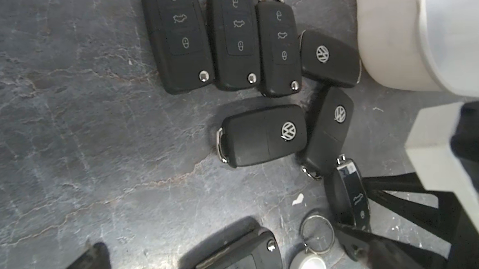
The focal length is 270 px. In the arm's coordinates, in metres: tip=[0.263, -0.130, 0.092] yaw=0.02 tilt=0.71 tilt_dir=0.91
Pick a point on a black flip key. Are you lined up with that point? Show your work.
Black flip key: at (232, 29)
Going straight down, the gripper lands at: (174, 193)
Offset right in the picture ≈ 0.032 m
Offset up in the picture ≈ 0.096 m
Picture right, in the arm's axes = (cos(yaw), sin(yaw)) = (cos(0.02), sin(0.02)) = (1.000, 0.020)
Picture up, in the arm's axes = (-sin(yaw), cos(yaw)) = (-0.020, 1.000)
Move = offset right × picture right + offset up × picture up = 0.032 × (1.000, 0.020) + 0.096 × (-0.020, 1.000) = (0.030, 0.097) m
Target = tip + move = (0.263, -0.130) + (0.030, 0.097) = (0.293, -0.033) m
Distance to move = √(0.030² + 0.097²) = 0.102 m
Lined up (within 0.02 m)? 0.102 ≥ 0.02, so no
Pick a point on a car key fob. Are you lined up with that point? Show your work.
Car key fob: at (170, 3)
Going straight down, the gripper lands at: (174, 193)
Offset right in the picture ≈ -0.008 m
Offset up in the picture ≈ 0.106 m
Picture right, in the arm's axes = (cos(yaw), sin(yaw)) = (cos(0.02), sin(0.02)) = (1.000, 0.020)
Picture up, in the arm's axes = (-sin(yaw), cos(yaw)) = (-0.020, 1.000)
Move = offset right × picture right + offset up × picture up = -0.008 × (1.000, 0.020) + 0.106 × (-0.020, 1.000) = (-0.010, 0.106) m
Target = tip + move = (0.263, -0.130) + (-0.010, 0.106) = (0.253, -0.024) m
Distance to move = √((-0.010)² + 0.106²) = 0.106 m
Lined up (within 0.02 m)? 0.106 ≥ 0.02, so no
